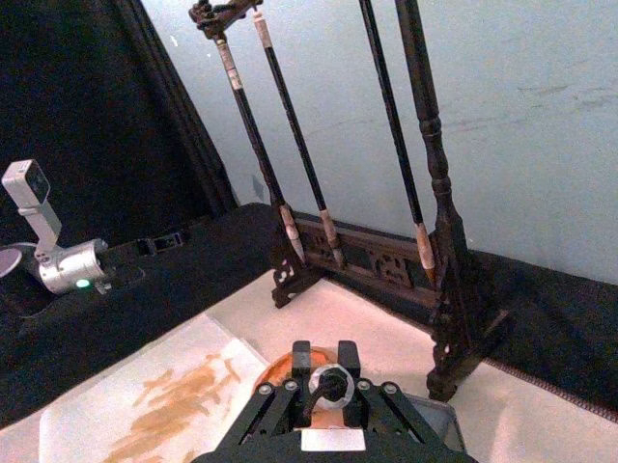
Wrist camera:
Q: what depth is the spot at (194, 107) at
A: approximately 1064 mm
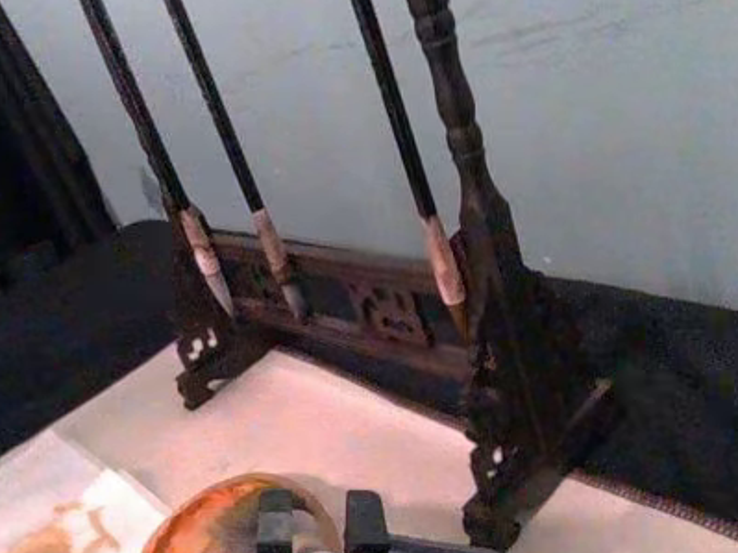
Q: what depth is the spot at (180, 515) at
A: approximately 360 mm
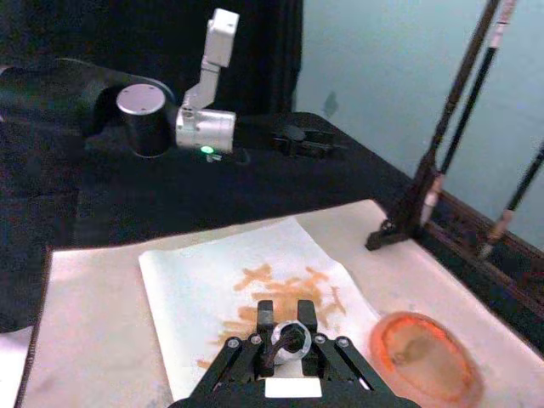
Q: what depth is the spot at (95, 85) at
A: approximately 423 mm
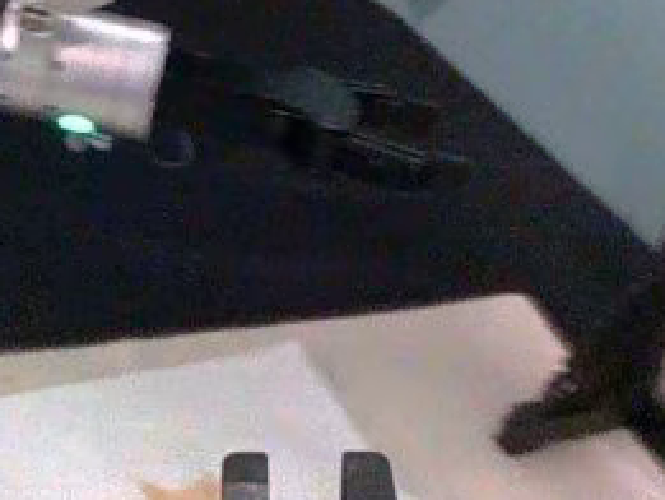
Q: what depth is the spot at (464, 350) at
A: approximately 567 mm
